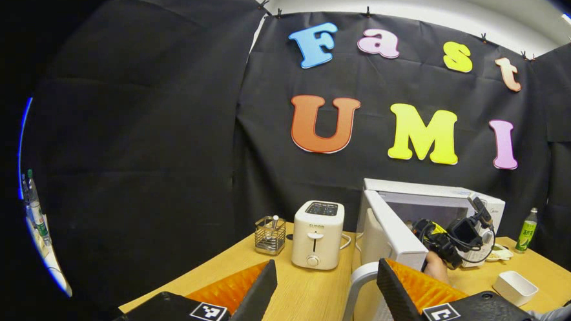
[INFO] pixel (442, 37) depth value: 698 mm.
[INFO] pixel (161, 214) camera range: 649 mm.
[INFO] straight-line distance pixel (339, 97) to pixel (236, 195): 689 mm.
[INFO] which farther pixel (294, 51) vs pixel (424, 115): Pixel (294, 51).
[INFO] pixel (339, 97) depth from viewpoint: 865 mm.
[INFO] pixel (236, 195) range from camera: 942 mm.
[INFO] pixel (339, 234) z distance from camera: 427 mm.
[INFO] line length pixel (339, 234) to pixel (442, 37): 1246 mm.
